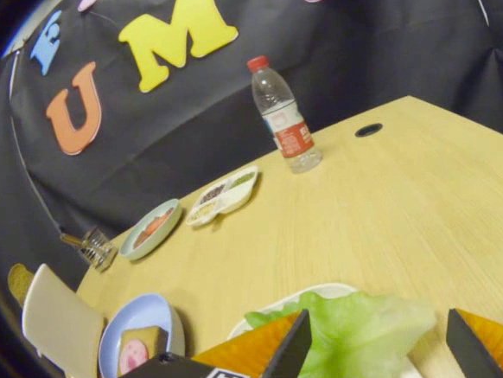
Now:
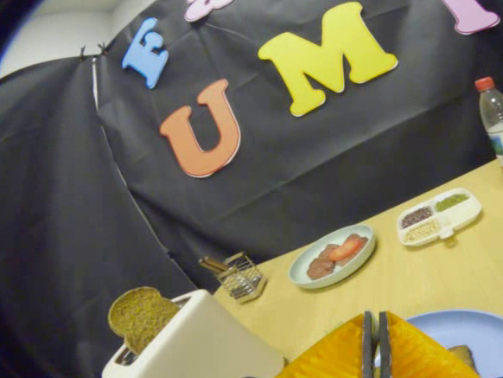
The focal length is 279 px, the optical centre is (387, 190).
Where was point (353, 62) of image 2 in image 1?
[195, 37]
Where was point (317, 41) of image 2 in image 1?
[168, 19]
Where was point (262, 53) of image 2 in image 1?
[122, 35]
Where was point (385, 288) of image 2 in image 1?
[164, 265]
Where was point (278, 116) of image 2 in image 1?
[131, 93]
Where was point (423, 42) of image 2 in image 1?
[265, 12]
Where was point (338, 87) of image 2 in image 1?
[180, 63]
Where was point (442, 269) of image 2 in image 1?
[197, 253]
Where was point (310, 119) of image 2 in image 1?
[156, 95]
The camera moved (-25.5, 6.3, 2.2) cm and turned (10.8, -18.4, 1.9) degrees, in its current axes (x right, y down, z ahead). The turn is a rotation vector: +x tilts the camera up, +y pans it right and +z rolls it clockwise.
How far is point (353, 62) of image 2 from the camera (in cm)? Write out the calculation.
Same point in image 1: (195, 37)
Lens distortion: too large to triangulate
Estimated depth ≈ 73.3 cm
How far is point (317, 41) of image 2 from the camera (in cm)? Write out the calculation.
Same point in image 1: (168, 19)
Lens distortion: too large to triangulate
Estimated depth ≈ 70.9 cm
